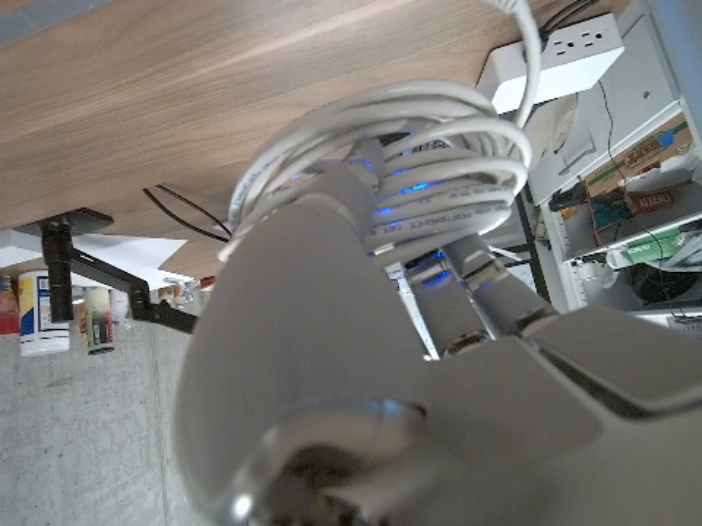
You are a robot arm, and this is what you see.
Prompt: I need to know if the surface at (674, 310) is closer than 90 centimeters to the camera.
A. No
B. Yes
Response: A

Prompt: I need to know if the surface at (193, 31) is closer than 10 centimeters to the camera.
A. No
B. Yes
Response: A

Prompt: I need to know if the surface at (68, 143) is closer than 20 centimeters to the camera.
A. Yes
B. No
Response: B

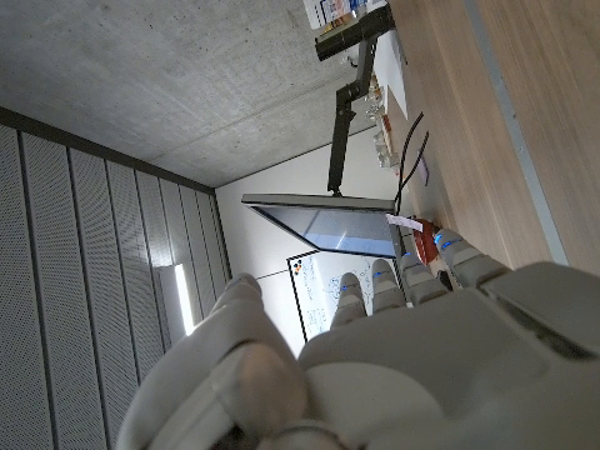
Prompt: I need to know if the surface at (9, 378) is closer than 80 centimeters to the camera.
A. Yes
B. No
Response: B

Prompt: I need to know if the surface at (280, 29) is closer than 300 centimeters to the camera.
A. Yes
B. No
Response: A

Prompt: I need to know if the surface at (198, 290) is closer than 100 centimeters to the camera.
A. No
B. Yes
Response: A

